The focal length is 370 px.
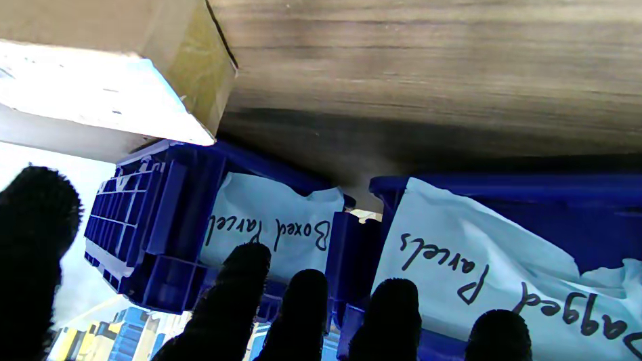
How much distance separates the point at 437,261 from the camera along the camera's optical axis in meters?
0.25

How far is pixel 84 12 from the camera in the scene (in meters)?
0.12

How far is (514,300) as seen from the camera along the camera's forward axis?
0.723ft

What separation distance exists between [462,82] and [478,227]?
0.11 metres

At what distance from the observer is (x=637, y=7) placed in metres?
0.11

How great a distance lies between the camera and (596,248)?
20.9 centimetres

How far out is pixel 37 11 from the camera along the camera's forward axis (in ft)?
0.38

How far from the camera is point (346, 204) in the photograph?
36.7cm

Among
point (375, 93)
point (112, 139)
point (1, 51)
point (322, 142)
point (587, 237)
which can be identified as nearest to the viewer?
point (1, 51)

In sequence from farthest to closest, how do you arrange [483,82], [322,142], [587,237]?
[322,142], [587,237], [483,82]

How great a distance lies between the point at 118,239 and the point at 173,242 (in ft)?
0.30

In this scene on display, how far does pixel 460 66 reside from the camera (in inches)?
6.10

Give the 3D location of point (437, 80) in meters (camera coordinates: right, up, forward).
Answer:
(0.050, 0.043, 0.167)

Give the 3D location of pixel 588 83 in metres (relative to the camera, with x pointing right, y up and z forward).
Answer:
(0.099, 0.036, 0.150)

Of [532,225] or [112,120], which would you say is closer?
[112,120]

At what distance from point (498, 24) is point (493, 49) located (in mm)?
13

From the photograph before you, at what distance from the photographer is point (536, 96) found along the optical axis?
164 mm

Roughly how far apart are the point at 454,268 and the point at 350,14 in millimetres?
173

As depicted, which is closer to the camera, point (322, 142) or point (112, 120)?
point (112, 120)

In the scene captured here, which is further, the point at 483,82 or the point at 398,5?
the point at 483,82

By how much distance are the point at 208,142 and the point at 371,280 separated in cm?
16.5

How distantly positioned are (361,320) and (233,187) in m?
0.14

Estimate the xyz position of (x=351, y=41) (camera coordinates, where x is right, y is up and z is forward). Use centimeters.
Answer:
(1.2, 5.6, 15.2)
